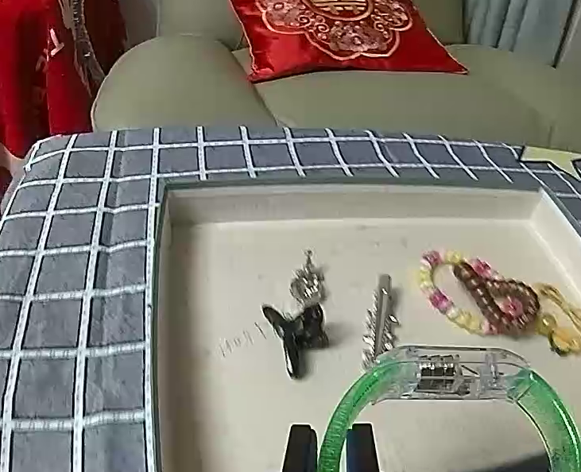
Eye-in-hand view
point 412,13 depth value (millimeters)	947
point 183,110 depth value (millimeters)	618
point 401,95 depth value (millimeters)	776
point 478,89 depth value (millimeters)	835
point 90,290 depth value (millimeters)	279
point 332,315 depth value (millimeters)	273
